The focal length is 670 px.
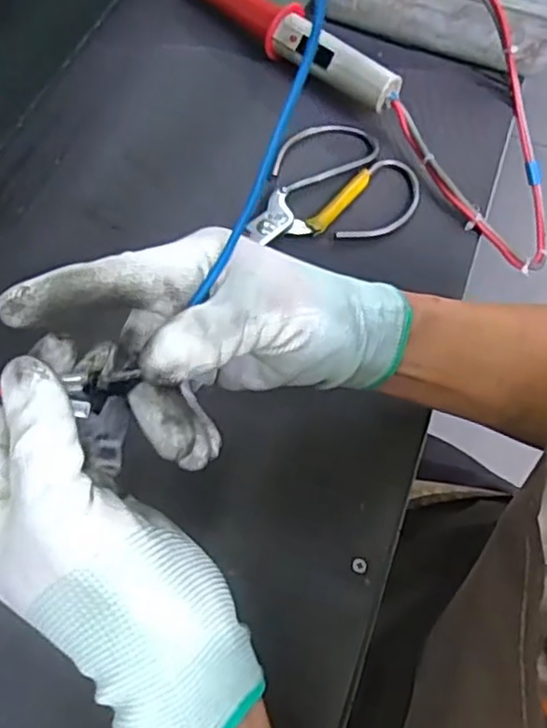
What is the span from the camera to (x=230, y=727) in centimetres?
23.2

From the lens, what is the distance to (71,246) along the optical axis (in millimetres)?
445

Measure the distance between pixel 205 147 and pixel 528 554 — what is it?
0.37 metres

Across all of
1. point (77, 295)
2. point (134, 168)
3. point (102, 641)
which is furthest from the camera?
point (134, 168)

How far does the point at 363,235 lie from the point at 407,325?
0.503ft

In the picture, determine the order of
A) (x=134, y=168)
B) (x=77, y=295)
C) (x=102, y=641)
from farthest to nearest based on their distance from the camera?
1. (x=134, y=168)
2. (x=77, y=295)
3. (x=102, y=641)

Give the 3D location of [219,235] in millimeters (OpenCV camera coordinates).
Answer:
(-24, -57, 293)

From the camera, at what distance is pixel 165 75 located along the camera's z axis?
1.715 feet

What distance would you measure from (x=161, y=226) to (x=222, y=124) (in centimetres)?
10.0

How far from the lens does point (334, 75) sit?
1.655 ft

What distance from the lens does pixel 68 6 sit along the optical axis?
0.56 meters

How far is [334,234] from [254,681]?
30.4 cm

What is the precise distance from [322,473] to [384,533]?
47 millimetres

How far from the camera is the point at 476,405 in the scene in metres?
0.36

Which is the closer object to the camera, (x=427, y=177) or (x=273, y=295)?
(x=273, y=295)

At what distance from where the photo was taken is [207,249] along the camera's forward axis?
0.935 feet

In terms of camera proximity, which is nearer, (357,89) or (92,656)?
(92,656)

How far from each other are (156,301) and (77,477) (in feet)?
0.27

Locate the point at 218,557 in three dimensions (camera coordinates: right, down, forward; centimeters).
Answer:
(-3.0, 10.4, 36.2)

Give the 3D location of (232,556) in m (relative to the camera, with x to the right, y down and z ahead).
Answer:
(-0.023, 0.104, 0.364)

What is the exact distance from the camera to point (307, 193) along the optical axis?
476 mm

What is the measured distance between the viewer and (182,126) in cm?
49.9
